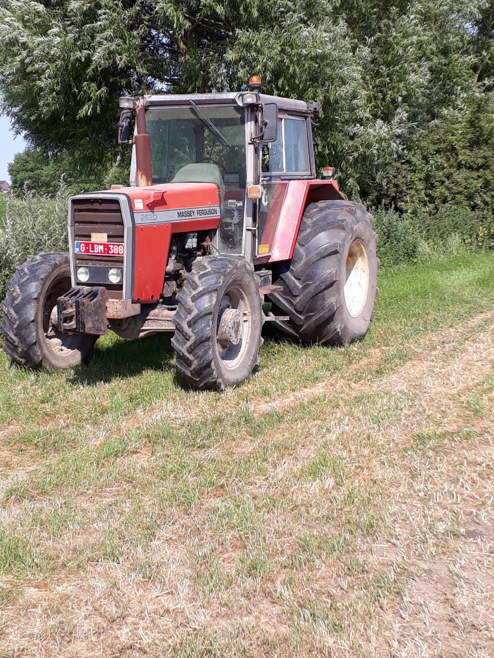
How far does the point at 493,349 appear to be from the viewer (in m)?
9.09

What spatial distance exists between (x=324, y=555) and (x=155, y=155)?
4997 millimetres

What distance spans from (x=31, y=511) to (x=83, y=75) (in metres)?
12.3

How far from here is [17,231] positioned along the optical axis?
35.5 ft

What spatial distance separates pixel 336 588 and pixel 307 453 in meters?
1.87

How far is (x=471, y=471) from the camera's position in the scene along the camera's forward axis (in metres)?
5.55

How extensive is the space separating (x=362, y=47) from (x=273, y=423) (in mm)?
12746

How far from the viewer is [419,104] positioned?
1992 cm

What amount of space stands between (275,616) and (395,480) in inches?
68.7

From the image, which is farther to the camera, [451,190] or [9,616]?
[451,190]

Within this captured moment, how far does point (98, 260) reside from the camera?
756cm

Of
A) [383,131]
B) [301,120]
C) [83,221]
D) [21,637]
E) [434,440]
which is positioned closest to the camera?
[21,637]

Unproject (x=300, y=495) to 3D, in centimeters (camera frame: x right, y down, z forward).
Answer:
(30, 93, 517)

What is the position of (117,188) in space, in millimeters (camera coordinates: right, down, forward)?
(-1129, -1230, 7899)

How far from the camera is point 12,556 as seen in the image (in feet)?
14.4

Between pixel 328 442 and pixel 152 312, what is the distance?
2.37 m

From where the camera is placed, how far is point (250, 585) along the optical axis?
4094 millimetres

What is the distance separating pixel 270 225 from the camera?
867 cm

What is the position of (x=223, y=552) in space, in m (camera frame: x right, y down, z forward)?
(-0.12, 1.08, 4.48)

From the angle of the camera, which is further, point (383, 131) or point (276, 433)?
point (383, 131)

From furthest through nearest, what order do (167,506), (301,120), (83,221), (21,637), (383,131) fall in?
(383,131) → (301,120) → (83,221) → (167,506) → (21,637)

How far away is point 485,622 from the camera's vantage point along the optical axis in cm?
380

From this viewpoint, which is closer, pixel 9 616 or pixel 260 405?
pixel 9 616
